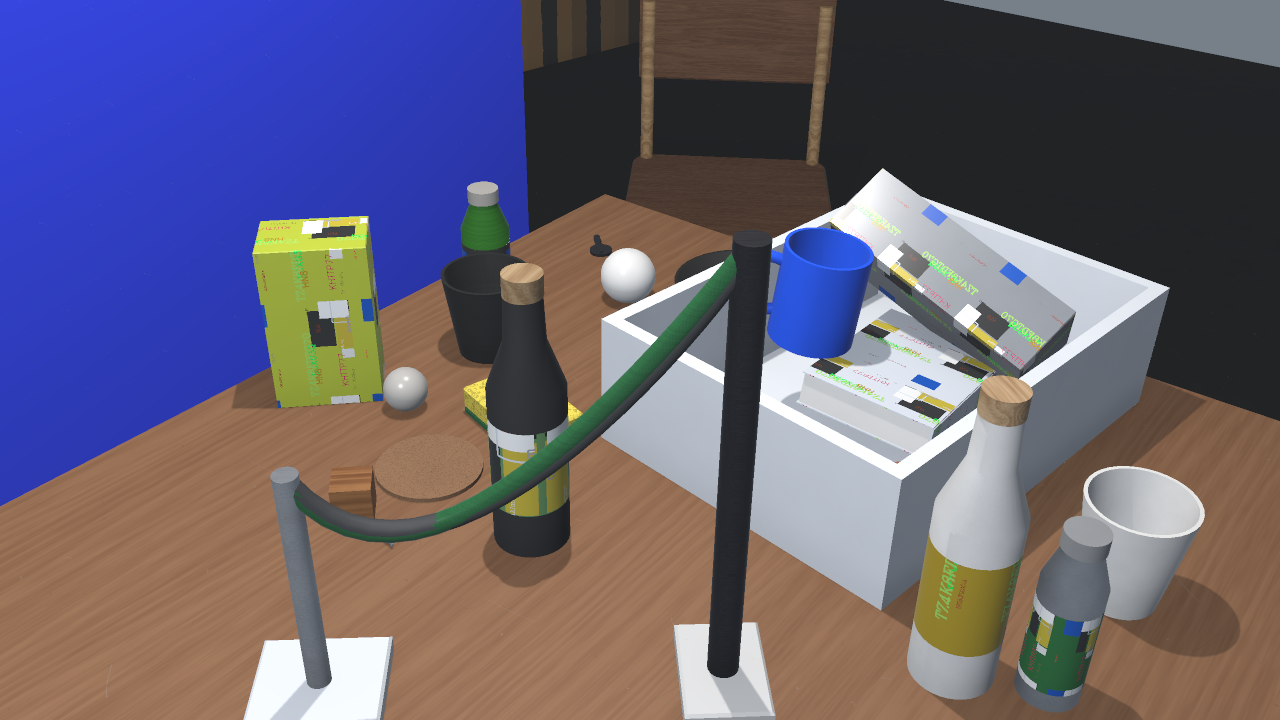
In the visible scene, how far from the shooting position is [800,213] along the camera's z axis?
2621mm

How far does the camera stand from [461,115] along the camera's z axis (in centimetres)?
148.0

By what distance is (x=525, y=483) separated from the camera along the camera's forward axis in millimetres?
743

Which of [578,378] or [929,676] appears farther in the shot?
[578,378]

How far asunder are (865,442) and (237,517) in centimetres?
52.9

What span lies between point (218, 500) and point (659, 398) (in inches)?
14.45

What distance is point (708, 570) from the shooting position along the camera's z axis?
947mm

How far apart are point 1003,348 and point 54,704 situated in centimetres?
75.8

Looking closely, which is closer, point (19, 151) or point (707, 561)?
point (707, 561)

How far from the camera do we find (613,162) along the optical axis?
400.4 cm

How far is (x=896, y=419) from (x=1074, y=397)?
159 millimetres

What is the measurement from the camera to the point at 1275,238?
11.816ft

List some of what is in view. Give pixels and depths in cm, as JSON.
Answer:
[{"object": "ball", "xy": [628, 275], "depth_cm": 126.0}, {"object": "bottle", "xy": [1065, 617], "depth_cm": 78.9}]

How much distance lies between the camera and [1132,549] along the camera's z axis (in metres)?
0.863

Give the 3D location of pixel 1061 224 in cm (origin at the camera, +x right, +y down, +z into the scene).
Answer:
(123.9, -39.8, 366.0)

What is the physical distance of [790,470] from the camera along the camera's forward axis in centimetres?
92.8

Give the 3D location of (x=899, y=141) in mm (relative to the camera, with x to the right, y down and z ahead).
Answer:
(874, -736, 4191)

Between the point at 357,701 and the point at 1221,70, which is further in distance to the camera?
the point at 1221,70
